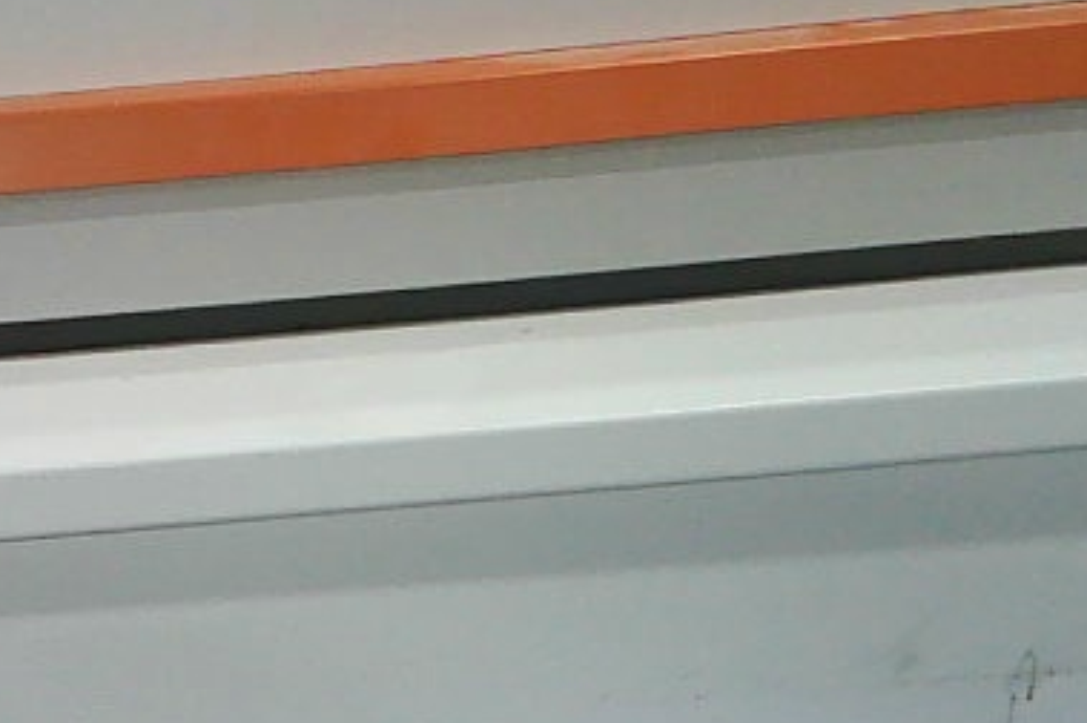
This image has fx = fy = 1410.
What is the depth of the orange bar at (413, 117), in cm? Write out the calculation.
Real size ≈ 2.5 cm
Opposite edges: (409, 63), (417, 160)
Size in the image = sqrt((417 - 409)^2 + (160 - 63)^2) = 97 px
Depth = focal length * real size / size in the image = 1410 * 2.5 / 97 = 36.3 cm
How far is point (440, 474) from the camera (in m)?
0.364
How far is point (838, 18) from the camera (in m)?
0.374
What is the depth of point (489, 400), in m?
0.366
